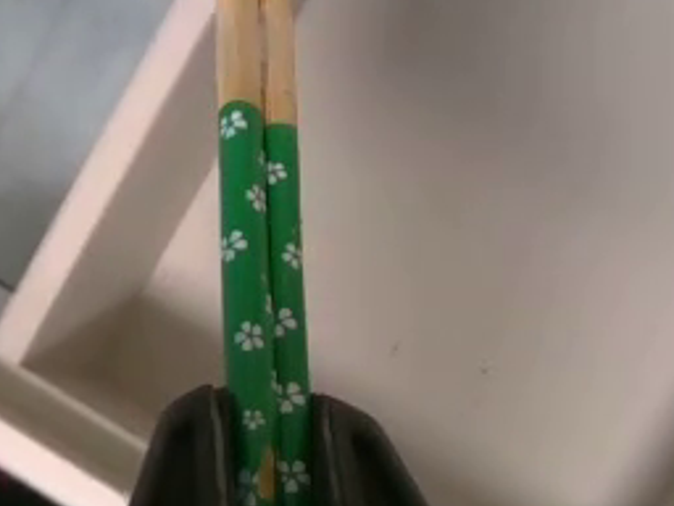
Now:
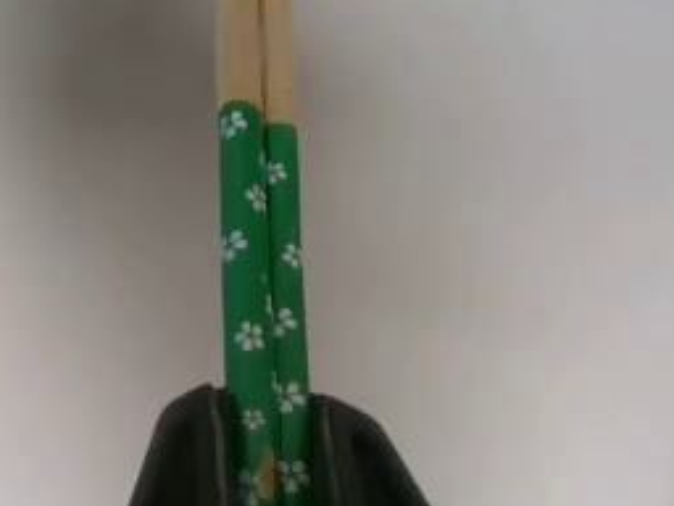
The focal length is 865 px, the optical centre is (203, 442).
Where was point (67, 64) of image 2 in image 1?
[385, 36]
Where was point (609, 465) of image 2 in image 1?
[620, 353]
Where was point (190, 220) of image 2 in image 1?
[424, 140]
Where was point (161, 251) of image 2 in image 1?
[402, 153]
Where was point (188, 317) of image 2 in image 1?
[403, 194]
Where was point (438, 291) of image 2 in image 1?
[551, 220]
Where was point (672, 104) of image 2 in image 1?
out of view
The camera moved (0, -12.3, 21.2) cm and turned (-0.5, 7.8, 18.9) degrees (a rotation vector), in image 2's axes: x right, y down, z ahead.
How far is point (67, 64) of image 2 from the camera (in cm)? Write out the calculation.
In image 1: (385, 36)
Lens distortion: small
Without the rotation = (385, 36) rotated by (0.5, -7.8, -18.9) degrees = (126, 13)
Parallax in x = 126 - 67 = 59 px
Pixels from centre = 126 - 203 = -77 px
Depth = (focal length × move right - pixels from centre × move ahead) / parallax = (865 × 0 - (-77) × 21.2) / 59 = (0 - (-1632.4)) / 59 = 1632.4 / 59 = 27.7 cm
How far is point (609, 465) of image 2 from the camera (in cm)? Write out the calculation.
In image 1: (620, 353)
Lens distortion: small
Without the rotation = (620, 353) rotated by (0.5, -7.8, -18.9) degrees = (437, 245)
Parallax in y = 245 - 465 = -220 px
Pixels from centre = 245 - 442 = -197 px
Depth = (focal length × move down - pixels from centre × move ahead) / parallax = (865 × (-12.3) - (-197) × 21.2) / (-220) = (-10639.5 - (-4176.4)) / (-220) = -6463.1 / (-220) = 29.4 cm
